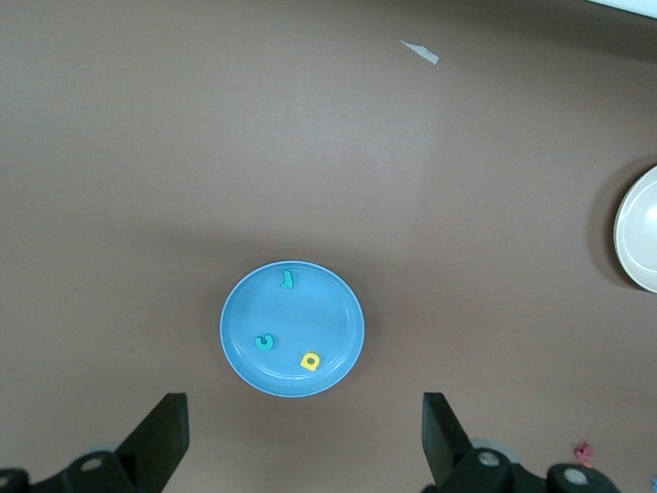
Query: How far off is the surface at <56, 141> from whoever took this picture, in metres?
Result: 0.516 m.
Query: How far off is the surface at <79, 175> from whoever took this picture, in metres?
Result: 0.524 m.
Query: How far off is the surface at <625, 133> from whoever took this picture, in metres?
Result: 0.547 m.
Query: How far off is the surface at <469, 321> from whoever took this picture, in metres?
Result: 0.584 m.
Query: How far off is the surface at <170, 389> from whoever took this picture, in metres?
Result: 0.582 m.
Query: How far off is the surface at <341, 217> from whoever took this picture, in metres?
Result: 0.550 m.
